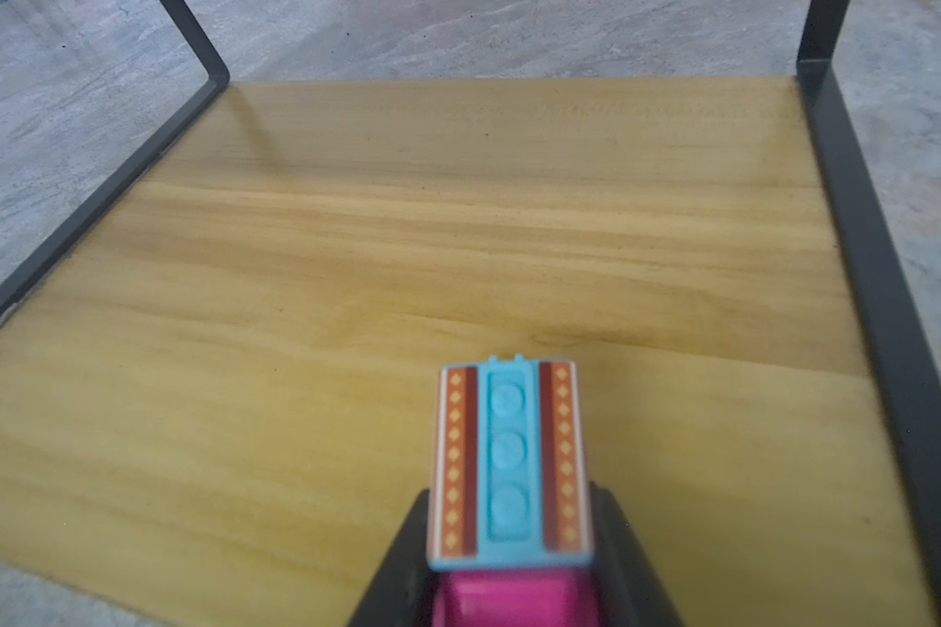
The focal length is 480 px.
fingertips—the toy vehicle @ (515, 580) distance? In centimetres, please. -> ~2.5 centimetres
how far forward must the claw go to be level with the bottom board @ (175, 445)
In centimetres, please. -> ~3.2 centimetres
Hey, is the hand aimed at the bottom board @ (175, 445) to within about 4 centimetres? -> no
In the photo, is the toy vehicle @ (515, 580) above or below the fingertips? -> below
